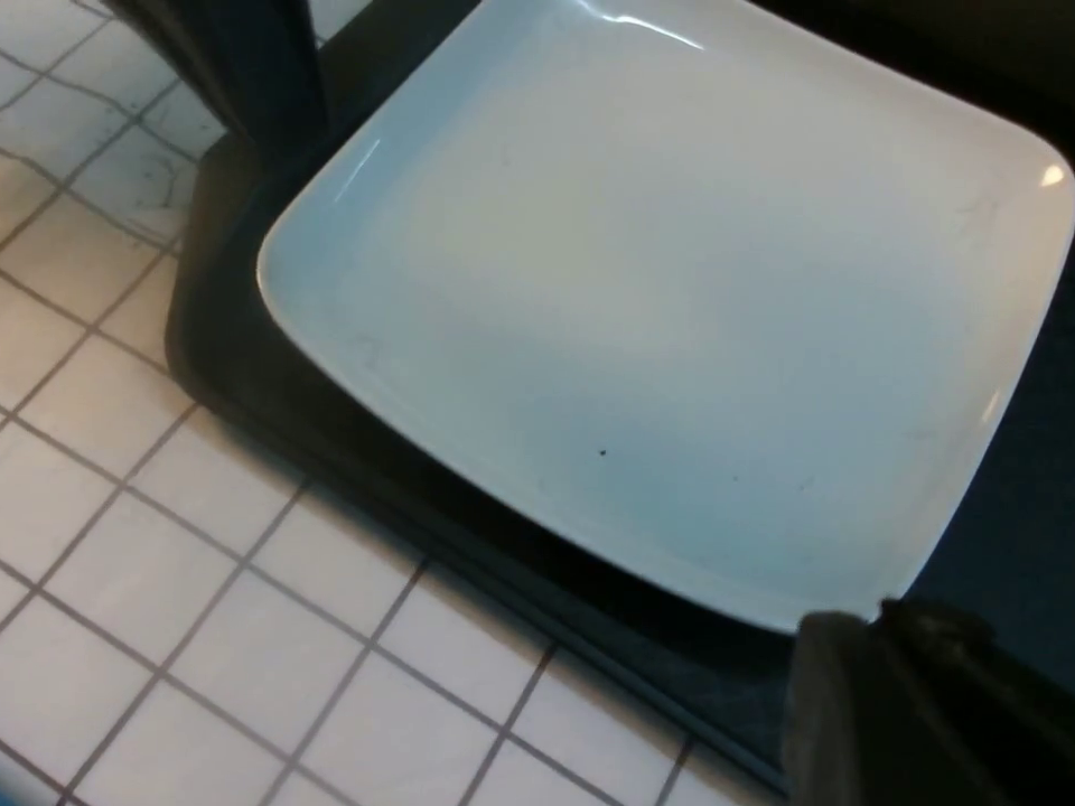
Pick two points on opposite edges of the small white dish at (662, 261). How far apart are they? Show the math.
True size ≈ 25.0 cm
Edges: (357, 133), (994, 428)
Size in the image = √((994 − 357)² + (428 − 133)²) = 702 px
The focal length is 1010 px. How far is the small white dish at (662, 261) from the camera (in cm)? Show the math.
Distance from the camera = focal length × true size / size in the image = 1010 × 25.0 / 702 = 36.0 cm
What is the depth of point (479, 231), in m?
0.384
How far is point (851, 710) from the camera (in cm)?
8.9
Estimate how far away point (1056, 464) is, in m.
0.359
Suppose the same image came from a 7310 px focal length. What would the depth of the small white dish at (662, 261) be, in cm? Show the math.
Distance from the camera = focal length × true size / size in the image = 7310 × 25.0 / 702 = 260.3 cm
